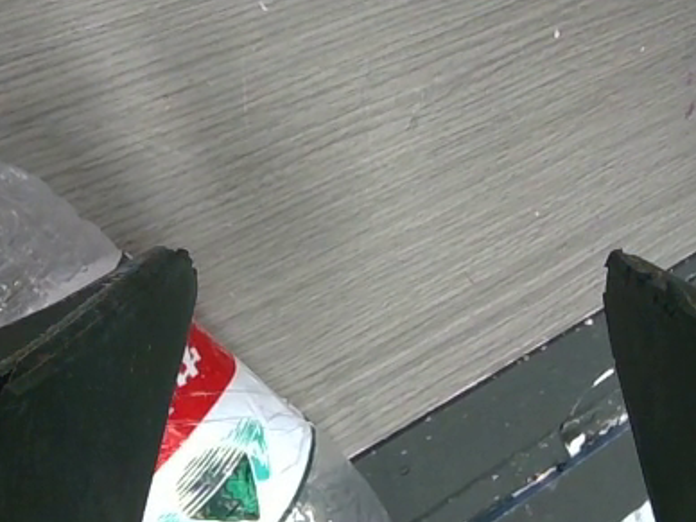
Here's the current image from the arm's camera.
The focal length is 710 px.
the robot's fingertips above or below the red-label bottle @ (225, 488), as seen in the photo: Above.
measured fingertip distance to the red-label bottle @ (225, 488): 95mm.
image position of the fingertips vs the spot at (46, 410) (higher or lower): Higher.
